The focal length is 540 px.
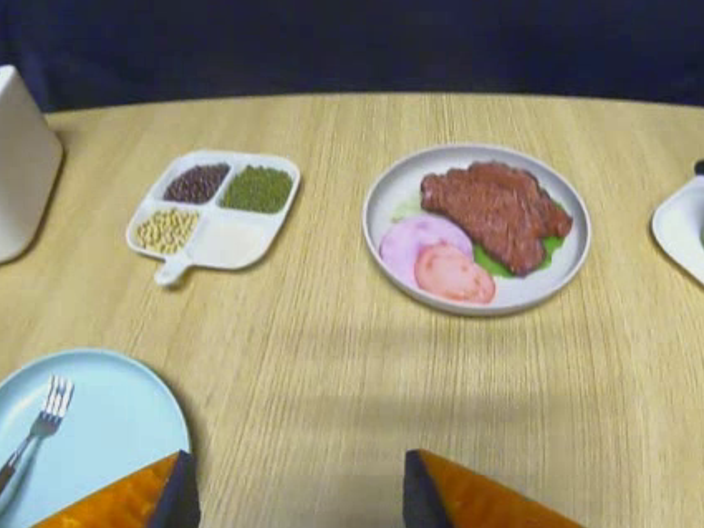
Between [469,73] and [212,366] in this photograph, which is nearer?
[212,366]

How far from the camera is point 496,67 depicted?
0.682 metres

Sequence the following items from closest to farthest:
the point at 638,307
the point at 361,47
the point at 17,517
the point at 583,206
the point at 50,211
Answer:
the point at 17,517, the point at 638,307, the point at 583,206, the point at 50,211, the point at 361,47

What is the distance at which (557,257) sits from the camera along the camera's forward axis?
0.456 meters

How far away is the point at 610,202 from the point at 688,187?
0.324 ft

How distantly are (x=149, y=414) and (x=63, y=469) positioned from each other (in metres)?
0.092

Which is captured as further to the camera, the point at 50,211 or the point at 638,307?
the point at 50,211

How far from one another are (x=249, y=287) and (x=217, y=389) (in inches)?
4.43

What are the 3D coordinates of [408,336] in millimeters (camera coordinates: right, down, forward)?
(46, 67, 429)

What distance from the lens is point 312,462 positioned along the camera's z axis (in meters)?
0.367

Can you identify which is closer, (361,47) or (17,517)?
(17,517)

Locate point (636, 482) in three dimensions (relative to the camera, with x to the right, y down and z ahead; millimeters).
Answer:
(209, 181, 324)

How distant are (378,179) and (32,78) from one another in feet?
2.554

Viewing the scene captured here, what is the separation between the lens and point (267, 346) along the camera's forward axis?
43.5 centimetres

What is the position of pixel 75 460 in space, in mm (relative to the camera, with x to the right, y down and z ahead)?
(-215, 183, 365)

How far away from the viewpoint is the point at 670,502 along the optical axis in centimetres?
30.8

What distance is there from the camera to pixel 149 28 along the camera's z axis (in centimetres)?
71.1

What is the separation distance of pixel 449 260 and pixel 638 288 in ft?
0.567

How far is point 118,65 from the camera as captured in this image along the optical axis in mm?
788

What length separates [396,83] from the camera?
2.418ft

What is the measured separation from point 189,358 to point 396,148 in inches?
13.41

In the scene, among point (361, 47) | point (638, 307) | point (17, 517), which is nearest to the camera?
point (17, 517)

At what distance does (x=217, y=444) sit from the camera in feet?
1.250
